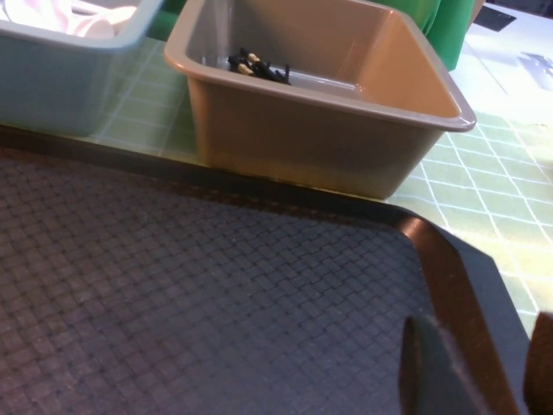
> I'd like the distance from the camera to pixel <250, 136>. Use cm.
Roughly 35.6 cm from the viewpoint.
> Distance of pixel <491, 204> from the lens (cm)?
It's roughly 43.6 cm from the lens.
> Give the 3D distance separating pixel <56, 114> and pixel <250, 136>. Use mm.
Roughly 140 mm in a straight line.
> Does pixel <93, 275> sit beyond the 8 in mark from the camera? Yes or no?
yes
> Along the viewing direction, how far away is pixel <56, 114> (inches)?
The depth is 14.9 in.
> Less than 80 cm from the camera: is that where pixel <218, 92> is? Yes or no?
yes
